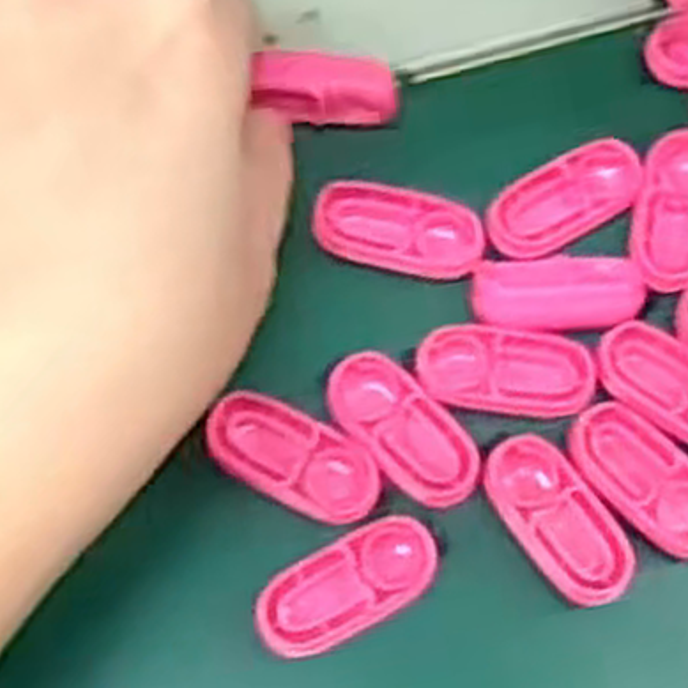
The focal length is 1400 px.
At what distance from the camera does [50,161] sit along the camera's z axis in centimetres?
20.4

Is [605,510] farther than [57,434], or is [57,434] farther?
[605,510]

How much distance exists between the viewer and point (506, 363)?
27.0 cm

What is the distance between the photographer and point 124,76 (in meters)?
0.21

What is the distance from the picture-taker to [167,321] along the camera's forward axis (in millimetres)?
215

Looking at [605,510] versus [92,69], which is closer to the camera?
[92,69]

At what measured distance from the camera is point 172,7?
0.697ft

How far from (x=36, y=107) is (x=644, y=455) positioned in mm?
131

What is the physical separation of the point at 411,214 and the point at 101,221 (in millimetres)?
89

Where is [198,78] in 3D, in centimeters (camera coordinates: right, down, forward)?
(-2.2, -4.1, 21.5)

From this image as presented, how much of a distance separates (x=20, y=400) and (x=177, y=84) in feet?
0.17

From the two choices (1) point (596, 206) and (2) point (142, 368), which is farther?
(1) point (596, 206)

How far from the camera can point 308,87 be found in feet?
0.92

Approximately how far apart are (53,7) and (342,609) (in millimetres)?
119

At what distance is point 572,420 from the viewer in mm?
269

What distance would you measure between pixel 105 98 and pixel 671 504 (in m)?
0.13

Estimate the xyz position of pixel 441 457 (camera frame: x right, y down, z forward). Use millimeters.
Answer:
(18, 21, 267)

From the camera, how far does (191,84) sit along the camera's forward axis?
0.21 meters

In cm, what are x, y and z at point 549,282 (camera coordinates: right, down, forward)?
(4.0, -1.2, 27.4)

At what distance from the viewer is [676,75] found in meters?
0.29
